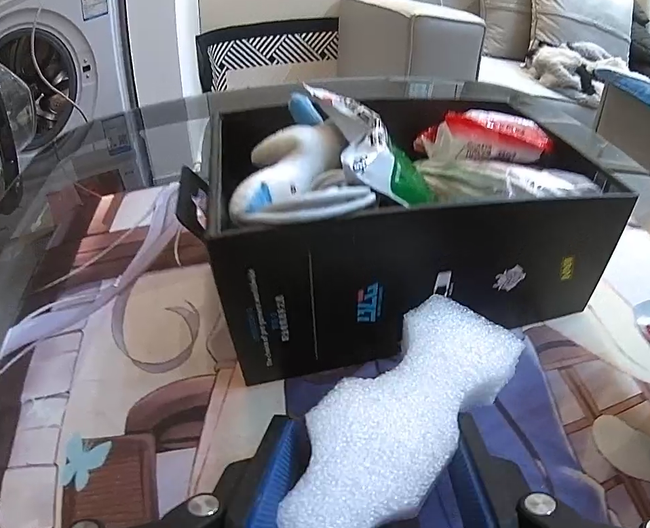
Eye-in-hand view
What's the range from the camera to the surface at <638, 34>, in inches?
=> Approx. 44.5 in
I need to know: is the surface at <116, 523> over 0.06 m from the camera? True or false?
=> True
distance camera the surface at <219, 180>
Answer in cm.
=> Approx. 14.6 cm
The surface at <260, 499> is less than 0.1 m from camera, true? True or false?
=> True
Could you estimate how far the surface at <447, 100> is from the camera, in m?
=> Approx. 0.224 m
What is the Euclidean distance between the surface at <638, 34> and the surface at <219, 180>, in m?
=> Approx. 1.846 m
